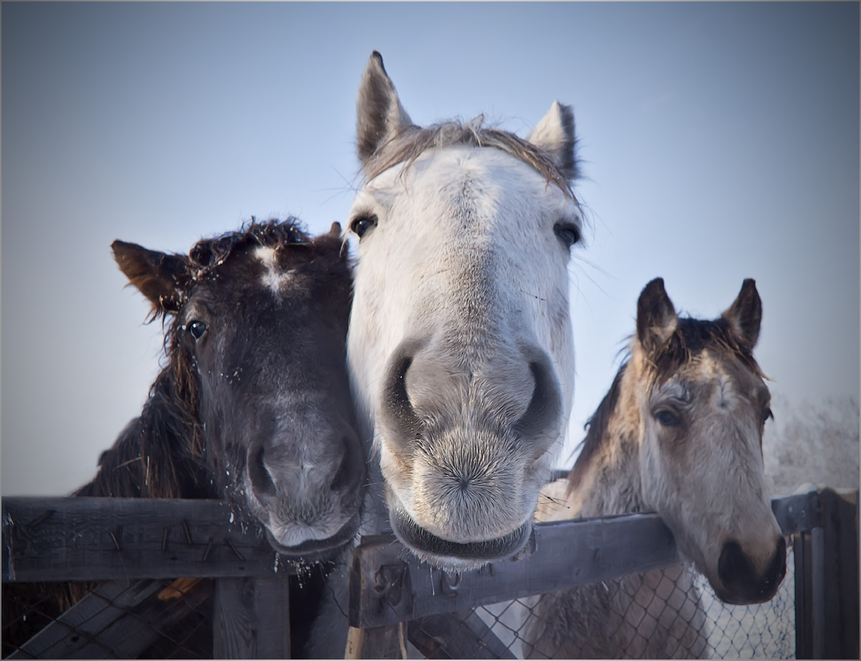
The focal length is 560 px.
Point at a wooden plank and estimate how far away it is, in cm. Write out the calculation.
Position in the image: (529, 574)
Endpoints: (349, 601), (818, 512)
Apparent span = √((818 - 349)² + (601 - 512)²) = 477 px
Physical span ≈ 73.3 cm
Depth = focal length · physical span / apparent span = 560 · 73.3 / 477 = 86.1 cm
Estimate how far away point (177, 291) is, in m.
1.074
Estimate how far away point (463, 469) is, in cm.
55.2
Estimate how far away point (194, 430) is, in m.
1.025
